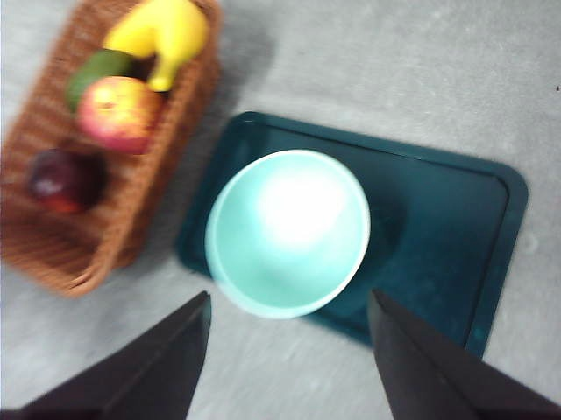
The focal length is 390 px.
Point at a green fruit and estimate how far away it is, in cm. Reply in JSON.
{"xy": [99, 69], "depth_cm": 37.8}
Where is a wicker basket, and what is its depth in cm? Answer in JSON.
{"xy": [132, 220], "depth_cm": 32.9}
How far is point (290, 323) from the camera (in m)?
0.324
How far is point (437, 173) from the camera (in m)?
0.315
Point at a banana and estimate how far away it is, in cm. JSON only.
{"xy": [162, 36], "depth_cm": 31.9}
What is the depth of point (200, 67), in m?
0.351
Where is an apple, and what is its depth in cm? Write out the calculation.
Pixel: (118, 115)
Endpoints: (104, 146), (132, 78)
Apparent size = √((132 - 104)² + (146 - 78)²) = 74 px
Physical size ≈ 6.7 cm
Distance = focal length · physical size / apparent size = 390 · 6.7 / 74 = 35.3 cm
